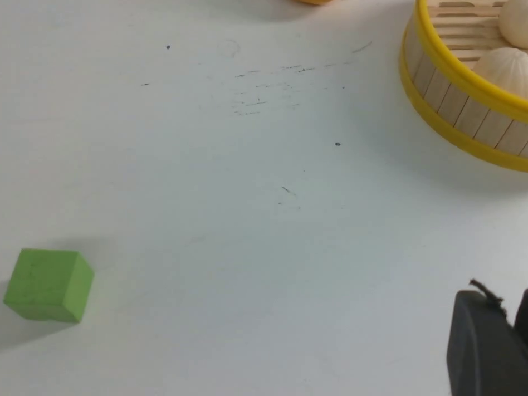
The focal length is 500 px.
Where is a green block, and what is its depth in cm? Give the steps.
Location: (50, 284)
Edge pixels: (45, 320), (52, 250)
Size in pixels = sqrt((52 - 45)^2 + (320 - 250)^2) = 70 px
True size ≈ 4.3 cm
Distance = focal length * true size / size in pixels = 500 * 4.3 / 70 = 30.7 cm
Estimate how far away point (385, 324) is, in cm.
32.7
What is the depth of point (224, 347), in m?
0.31
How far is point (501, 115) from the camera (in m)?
0.37
